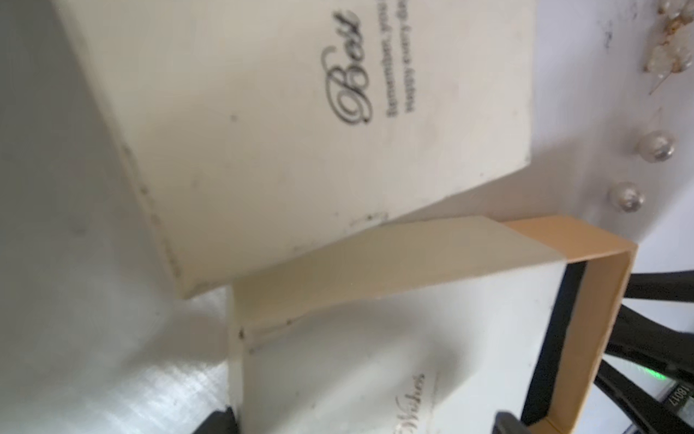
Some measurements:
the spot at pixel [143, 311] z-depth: 4 inches
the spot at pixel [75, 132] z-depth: 3 inches
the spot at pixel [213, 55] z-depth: 2 inches
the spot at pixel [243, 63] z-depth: 2 inches
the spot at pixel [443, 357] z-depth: 4 inches
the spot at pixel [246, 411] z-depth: 3 inches
